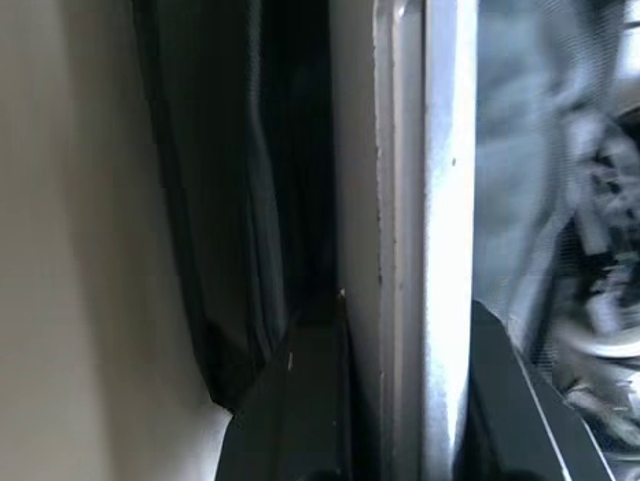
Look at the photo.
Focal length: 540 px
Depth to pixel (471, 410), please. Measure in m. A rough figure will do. 0.06 m.
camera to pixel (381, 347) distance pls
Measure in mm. 60 mm.
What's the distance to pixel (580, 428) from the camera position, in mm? 63 mm.
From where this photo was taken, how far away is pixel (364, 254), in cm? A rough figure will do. 7 cm.
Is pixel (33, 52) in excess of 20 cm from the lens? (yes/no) No.
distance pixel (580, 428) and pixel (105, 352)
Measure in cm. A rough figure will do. 8 cm.
